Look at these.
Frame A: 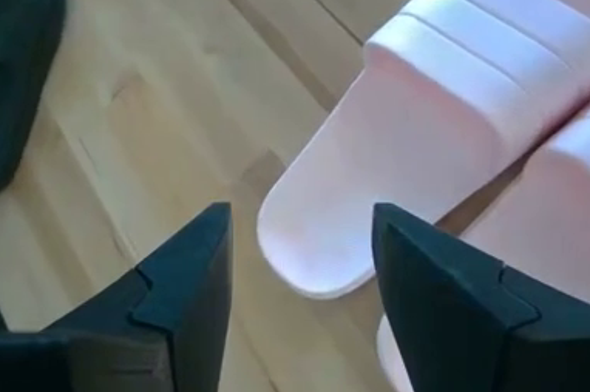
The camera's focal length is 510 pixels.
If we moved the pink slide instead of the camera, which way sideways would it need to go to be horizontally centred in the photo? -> Left.
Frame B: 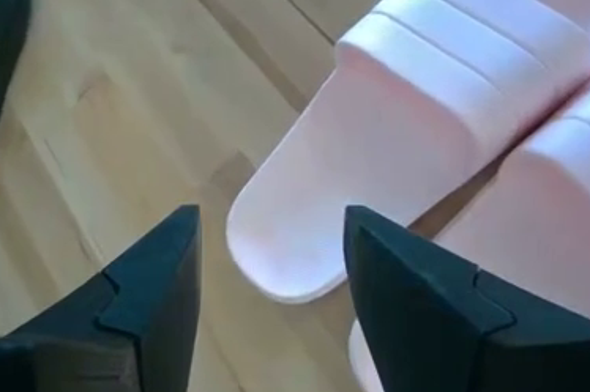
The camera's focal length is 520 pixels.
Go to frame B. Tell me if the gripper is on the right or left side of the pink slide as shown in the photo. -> Left.
